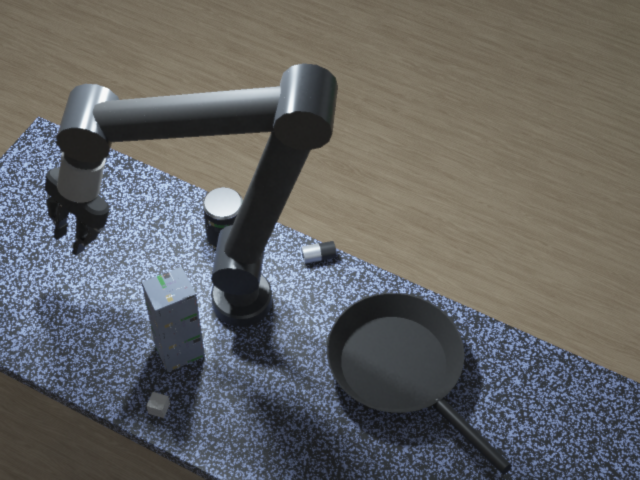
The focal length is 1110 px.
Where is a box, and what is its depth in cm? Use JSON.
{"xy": [174, 318], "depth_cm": 182.9}
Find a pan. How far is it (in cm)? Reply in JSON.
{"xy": [402, 360], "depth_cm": 196.8}
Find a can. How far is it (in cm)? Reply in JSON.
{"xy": [220, 211], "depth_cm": 202.1}
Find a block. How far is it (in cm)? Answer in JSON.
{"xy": [158, 404], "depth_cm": 188.4}
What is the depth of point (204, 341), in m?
1.989
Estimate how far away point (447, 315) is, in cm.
197.6
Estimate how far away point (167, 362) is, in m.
1.927
